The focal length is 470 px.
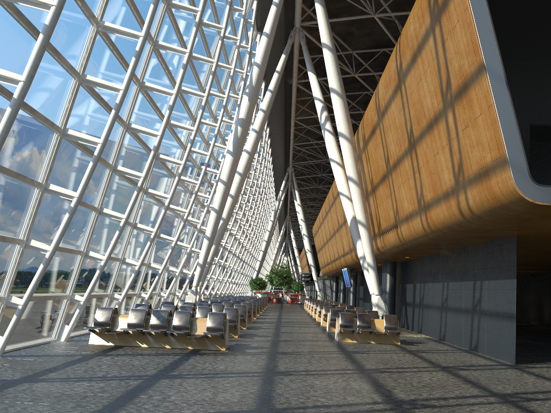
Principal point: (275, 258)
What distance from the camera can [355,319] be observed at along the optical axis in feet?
48.0

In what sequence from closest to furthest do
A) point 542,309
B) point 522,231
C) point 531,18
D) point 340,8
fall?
point 522,231 → point 531,18 → point 340,8 → point 542,309

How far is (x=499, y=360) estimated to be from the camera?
1160cm

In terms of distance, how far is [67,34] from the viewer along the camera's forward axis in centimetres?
848

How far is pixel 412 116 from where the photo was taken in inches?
461

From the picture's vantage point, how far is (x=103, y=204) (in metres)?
12.0

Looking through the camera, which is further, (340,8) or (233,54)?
(340,8)

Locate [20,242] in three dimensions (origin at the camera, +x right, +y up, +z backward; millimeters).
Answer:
(-4740, 293, -8826)

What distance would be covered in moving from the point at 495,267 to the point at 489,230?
1979 millimetres

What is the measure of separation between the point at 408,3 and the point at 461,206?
69.2 feet

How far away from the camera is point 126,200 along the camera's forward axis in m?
13.4

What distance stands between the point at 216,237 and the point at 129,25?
10.8m

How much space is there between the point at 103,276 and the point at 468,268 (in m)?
10.6

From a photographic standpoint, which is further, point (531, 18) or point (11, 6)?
point (531, 18)

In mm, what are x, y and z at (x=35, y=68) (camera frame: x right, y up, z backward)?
(-3235, 2552, -6388)

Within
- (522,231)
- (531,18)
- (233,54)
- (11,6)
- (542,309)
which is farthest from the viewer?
(542,309)

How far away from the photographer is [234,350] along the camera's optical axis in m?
11.3

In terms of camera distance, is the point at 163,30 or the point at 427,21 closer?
the point at 427,21

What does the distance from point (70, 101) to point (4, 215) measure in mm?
2560

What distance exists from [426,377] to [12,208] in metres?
8.05

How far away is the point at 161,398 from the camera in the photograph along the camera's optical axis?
622cm

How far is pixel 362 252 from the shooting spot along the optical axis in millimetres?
20302

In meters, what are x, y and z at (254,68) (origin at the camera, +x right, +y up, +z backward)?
(-0.79, 7.10, -17.72)
